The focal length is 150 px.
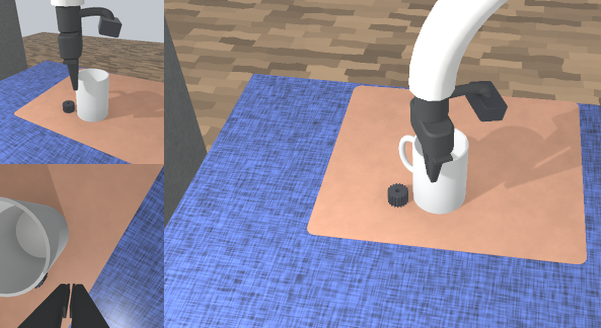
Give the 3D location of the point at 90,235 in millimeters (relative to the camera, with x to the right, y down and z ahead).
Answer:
(13, -16, 223)

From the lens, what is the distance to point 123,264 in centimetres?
23.1

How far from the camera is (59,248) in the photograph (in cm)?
15.7

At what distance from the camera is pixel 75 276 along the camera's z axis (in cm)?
23.8

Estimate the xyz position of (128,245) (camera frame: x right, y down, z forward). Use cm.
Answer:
(7.0, 0.0, 22.4)

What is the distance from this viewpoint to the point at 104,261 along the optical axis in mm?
231

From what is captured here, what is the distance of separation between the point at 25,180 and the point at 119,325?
27.4 cm

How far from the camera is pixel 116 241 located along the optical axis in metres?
0.223

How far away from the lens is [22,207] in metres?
0.110

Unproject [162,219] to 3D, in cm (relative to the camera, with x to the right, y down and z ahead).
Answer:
(11.5, -3.7, 21.4)

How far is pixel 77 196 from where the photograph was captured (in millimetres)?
212

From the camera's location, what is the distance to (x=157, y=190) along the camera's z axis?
20.6cm

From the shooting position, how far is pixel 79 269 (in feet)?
0.773
